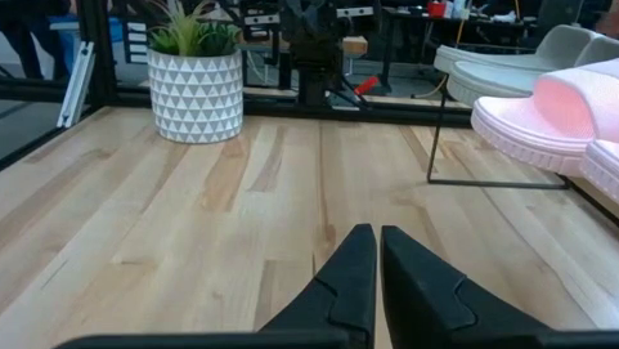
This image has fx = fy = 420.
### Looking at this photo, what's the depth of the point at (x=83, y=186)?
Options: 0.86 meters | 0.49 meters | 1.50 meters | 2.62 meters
0.49 meters

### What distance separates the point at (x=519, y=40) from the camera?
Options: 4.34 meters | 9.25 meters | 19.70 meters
4.34 meters

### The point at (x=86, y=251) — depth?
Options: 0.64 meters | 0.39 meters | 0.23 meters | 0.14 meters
0.39 meters

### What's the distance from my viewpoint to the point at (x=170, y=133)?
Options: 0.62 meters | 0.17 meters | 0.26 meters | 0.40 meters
0.62 meters

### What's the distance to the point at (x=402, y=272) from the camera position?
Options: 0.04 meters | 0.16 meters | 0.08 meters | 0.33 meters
0.08 meters

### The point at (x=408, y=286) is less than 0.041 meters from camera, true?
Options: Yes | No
No

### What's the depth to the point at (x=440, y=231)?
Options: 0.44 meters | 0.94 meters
0.44 meters

